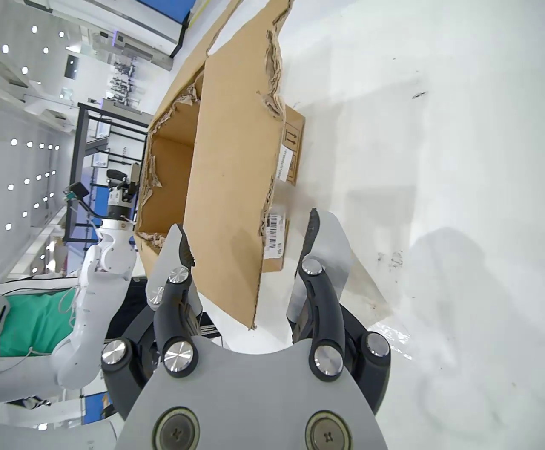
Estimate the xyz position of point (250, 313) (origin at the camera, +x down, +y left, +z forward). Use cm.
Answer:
(5.8, 0.7, 12.7)

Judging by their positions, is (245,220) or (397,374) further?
(397,374)

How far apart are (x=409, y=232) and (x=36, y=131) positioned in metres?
7.307

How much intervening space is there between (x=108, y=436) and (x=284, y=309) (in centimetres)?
38.7

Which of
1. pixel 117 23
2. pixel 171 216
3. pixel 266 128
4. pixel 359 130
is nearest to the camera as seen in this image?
pixel 266 128

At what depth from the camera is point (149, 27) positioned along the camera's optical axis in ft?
11.167

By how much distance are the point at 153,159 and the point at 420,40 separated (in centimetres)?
47.9

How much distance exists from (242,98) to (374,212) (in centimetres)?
17.2

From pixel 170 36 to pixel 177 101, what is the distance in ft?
15.946

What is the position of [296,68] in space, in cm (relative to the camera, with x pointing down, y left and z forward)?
(-25.0, -5.8, 32.5)

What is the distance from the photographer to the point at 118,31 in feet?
11.539

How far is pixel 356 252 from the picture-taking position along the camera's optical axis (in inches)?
8.94

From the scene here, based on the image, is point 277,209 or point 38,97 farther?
point 38,97

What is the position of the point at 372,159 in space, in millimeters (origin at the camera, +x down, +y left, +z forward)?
(-68, -124, 221)

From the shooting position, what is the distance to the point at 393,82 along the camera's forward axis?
20.7 cm

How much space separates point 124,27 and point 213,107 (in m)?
5.297

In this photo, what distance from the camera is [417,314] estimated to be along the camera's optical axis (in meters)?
0.176

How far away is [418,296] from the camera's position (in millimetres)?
177

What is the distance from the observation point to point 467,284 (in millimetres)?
151

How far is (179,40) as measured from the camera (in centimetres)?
367.3

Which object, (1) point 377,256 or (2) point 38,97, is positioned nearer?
(1) point 377,256

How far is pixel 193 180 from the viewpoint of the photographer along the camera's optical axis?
20.7 cm

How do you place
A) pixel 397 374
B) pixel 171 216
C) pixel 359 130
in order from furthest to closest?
1. pixel 171 216
2. pixel 359 130
3. pixel 397 374
